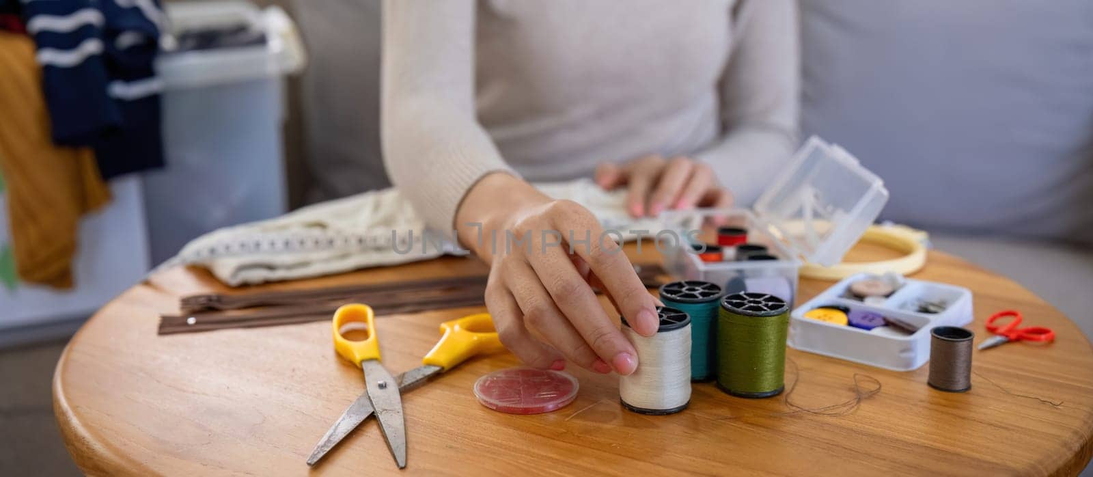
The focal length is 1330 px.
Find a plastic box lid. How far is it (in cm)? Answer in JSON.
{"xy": [822, 202], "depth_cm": 96.9}
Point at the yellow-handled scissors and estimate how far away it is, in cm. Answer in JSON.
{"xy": [432, 364], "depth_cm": 79.7}
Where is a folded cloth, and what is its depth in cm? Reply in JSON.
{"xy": [363, 236], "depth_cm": 100.3}
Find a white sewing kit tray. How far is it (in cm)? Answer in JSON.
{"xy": [880, 337], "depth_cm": 79.6}
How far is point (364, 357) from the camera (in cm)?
80.4
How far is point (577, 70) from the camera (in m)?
1.191
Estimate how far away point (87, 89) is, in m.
1.357
